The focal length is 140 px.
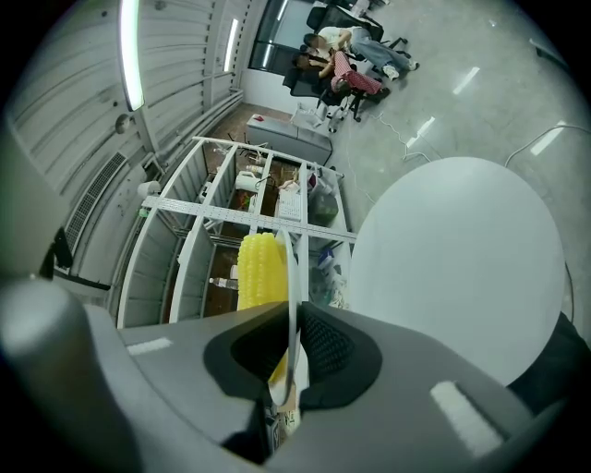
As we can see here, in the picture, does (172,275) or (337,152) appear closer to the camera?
(172,275)

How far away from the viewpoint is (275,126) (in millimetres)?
1959

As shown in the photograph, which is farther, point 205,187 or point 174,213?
point 205,187

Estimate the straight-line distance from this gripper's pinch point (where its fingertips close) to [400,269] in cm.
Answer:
28.8

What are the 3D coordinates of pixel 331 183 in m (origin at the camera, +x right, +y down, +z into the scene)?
(0.394, -0.598, 1.546)

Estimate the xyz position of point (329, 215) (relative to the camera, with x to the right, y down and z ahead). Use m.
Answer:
(0.343, -0.204, 1.466)

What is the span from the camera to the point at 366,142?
1.34m

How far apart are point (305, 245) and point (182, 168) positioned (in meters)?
1.38

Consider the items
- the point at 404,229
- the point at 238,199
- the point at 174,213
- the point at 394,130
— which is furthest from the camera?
the point at 238,199

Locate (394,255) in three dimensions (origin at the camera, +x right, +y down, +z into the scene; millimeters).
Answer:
(229, 49, 287)

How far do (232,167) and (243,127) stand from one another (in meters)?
2.12

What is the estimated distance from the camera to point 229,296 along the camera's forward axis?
131.9 cm

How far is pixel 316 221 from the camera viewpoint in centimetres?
154.6

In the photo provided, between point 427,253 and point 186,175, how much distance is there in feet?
6.07

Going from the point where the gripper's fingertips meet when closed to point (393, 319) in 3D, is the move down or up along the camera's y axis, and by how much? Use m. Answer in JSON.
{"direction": "down", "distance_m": 0.138}

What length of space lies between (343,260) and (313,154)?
1.91m

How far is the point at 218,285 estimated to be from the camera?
0.86m

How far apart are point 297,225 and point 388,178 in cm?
89.4

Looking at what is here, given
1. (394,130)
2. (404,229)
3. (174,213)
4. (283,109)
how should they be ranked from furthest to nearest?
1. (283,109)
2. (174,213)
3. (394,130)
4. (404,229)

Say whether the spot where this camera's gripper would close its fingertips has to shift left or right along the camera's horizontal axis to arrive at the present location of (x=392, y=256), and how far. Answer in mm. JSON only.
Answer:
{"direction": "right", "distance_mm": 235}

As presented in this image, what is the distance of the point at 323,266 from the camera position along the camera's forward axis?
4.750 feet

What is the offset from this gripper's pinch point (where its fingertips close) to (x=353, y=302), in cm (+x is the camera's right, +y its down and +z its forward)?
(17.9, 15.5, 28.0)

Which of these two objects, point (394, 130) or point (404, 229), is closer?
point (404, 229)

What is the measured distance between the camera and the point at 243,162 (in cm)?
200.6

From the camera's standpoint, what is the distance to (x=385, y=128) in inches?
41.64

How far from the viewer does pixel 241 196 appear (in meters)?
1.43

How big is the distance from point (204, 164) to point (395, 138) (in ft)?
7.20
